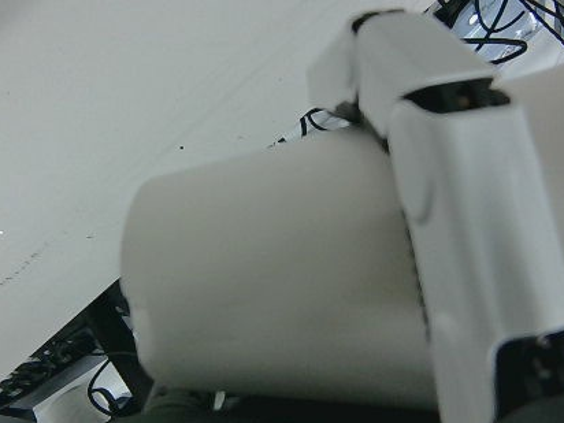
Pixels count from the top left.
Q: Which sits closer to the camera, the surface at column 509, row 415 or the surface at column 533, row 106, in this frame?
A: surface at column 509, row 415
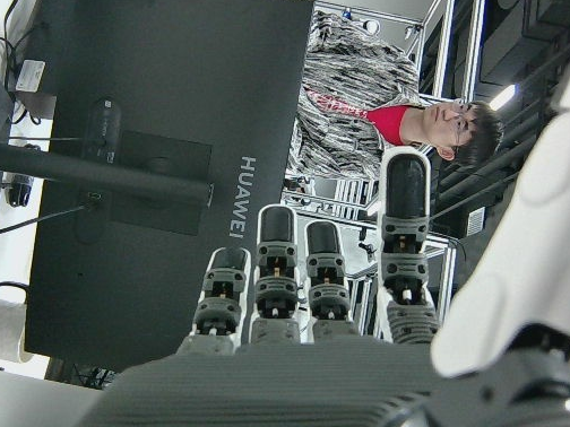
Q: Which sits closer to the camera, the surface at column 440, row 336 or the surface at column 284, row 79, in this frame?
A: surface at column 440, row 336
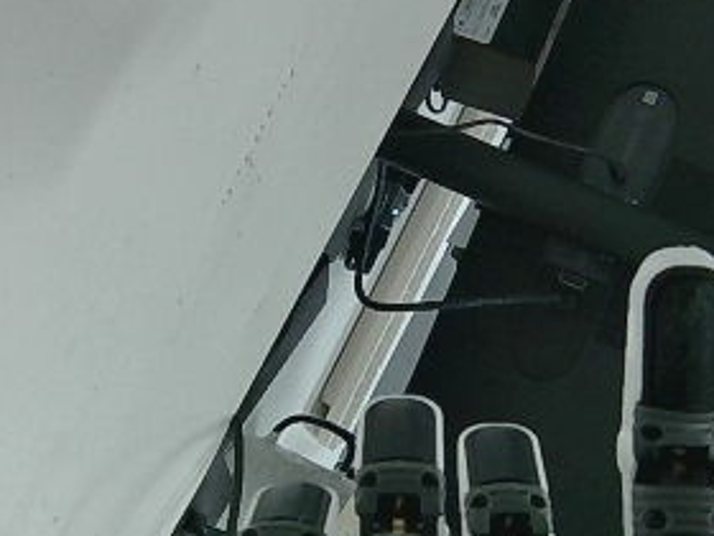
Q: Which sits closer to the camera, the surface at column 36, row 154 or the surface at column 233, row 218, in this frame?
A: surface at column 36, row 154
